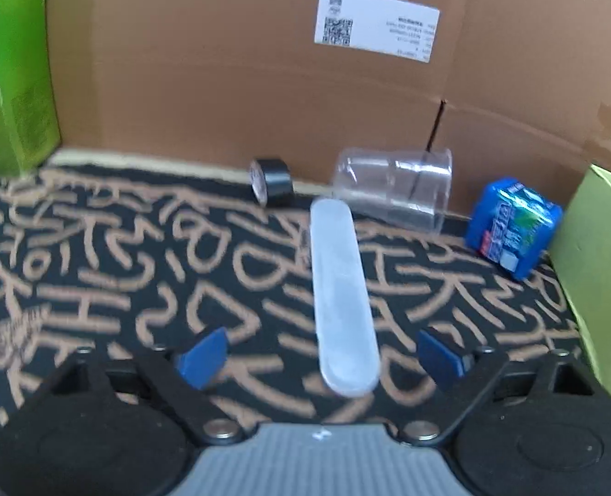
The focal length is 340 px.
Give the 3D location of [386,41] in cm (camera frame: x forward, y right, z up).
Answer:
(19.6, 5.3, 13.9)

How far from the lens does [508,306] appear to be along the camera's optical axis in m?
0.199

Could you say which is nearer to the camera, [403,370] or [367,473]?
[367,473]

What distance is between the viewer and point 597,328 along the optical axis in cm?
16.9

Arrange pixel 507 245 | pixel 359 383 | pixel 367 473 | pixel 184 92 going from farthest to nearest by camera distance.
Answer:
pixel 184 92
pixel 507 245
pixel 359 383
pixel 367 473

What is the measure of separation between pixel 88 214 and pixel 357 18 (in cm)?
22.9

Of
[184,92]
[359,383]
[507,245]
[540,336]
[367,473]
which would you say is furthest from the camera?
[184,92]

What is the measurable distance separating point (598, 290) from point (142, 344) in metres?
0.289

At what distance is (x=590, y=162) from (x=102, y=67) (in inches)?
17.16

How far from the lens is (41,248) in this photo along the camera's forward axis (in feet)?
0.593

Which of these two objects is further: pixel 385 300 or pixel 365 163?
pixel 365 163

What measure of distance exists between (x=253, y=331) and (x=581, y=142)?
297 millimetres

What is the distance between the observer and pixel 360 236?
0.231 metres

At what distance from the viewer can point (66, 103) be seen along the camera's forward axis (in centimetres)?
24.7

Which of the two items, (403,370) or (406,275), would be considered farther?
(406,275)

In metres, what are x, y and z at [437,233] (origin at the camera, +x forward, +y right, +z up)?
(0.244, 0.099, 0.011)

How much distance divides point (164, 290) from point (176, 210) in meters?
0.070

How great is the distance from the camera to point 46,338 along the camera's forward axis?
0.138 meters

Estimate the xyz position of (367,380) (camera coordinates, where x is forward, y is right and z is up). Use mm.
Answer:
(147, 28, -61)

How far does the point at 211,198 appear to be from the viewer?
0.791 feet

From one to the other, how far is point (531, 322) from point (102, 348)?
0.256 meters

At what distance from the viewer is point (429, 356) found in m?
0.120

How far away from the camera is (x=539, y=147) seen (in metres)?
0.225
